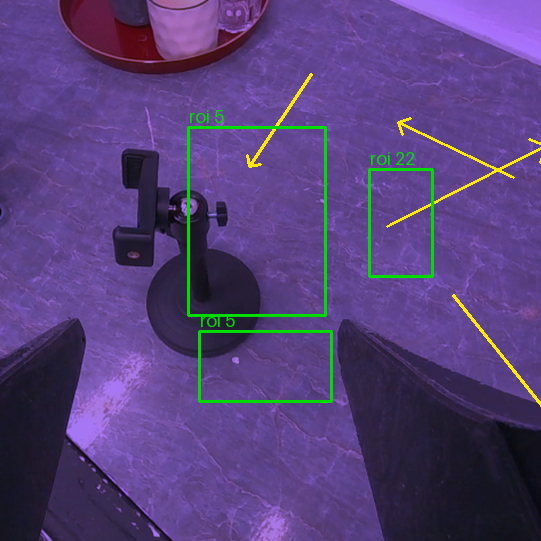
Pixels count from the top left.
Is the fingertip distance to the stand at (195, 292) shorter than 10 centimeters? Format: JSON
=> {"answer": false}
